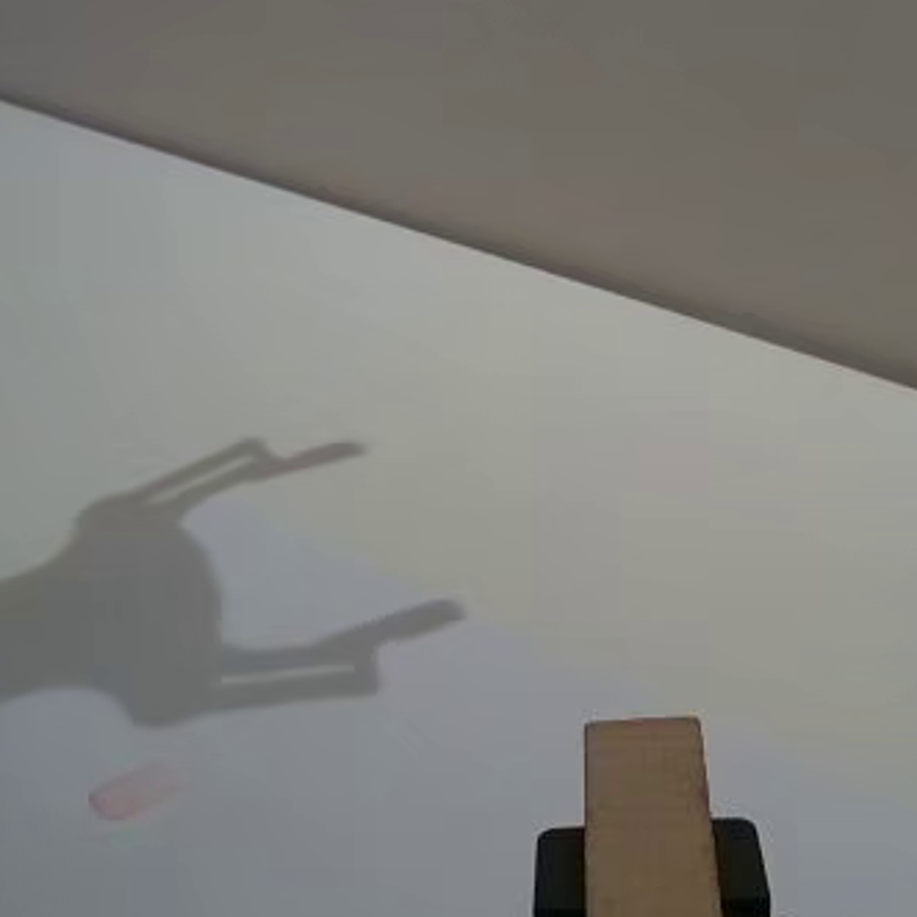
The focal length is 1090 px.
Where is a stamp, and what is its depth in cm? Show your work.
Location: (649, 868)
Edges: (586, 902), (719, 896)
Span in the image = sqrt((719 - 586)^2 + (902 - 896)^2) = 133 px
True span: about 1.8 cm
Depth = focal length * true span / span in the image = 1090 * 1.8 / 133 = 14.8 cm
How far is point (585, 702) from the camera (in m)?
0.278
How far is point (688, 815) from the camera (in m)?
0.152
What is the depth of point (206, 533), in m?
0.324
